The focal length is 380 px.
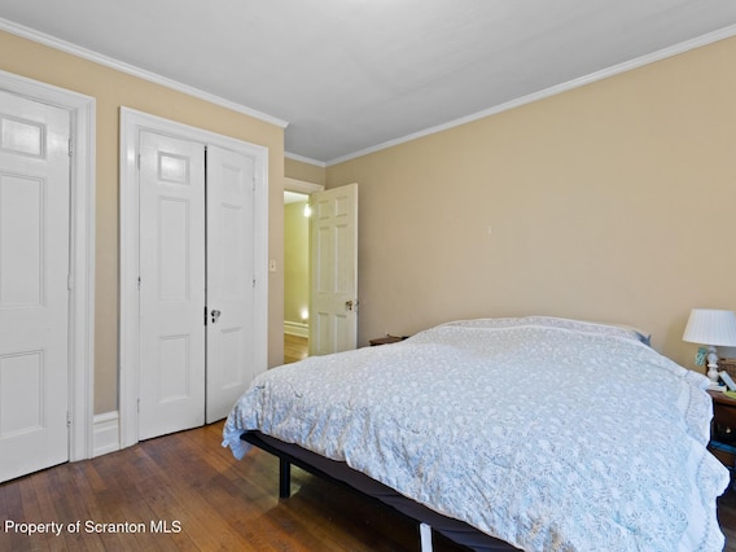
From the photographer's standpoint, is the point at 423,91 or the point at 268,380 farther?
the point at 423,91

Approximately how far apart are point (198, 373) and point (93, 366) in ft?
2.32

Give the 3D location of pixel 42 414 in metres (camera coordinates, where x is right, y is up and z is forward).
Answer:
(-1.98, -0.84, 2.31)

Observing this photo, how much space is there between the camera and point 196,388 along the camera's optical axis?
2.98 m

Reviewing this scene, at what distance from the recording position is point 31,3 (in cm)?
200

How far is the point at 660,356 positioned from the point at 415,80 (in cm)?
236

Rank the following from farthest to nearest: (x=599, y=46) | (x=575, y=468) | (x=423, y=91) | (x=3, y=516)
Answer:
1. (x=423, y=91)
2. (x=599, y=46)
3. (x=3, y=516)
4. (x=575, y=468)

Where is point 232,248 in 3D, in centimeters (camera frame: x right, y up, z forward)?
(-113, 23, 318)

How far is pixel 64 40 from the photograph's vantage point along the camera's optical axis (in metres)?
2.33

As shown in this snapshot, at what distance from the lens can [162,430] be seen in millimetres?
2794

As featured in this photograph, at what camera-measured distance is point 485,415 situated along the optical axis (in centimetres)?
140

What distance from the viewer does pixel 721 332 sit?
2052 mm

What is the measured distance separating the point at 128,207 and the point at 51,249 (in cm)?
51

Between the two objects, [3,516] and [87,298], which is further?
[87,298]

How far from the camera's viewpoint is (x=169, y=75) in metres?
2.74

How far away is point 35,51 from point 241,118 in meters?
1.33

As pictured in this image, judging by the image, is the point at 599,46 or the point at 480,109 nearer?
the point at 599,46

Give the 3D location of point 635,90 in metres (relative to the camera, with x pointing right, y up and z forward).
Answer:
(1.79, 1.24, 2.55)

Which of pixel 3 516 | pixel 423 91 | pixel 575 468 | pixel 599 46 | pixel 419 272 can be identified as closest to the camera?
pixel 575 468

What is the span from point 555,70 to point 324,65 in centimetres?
159

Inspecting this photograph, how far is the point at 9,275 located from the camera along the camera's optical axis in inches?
86.1

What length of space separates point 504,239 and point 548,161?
678mm

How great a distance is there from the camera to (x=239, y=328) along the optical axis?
3.24 m
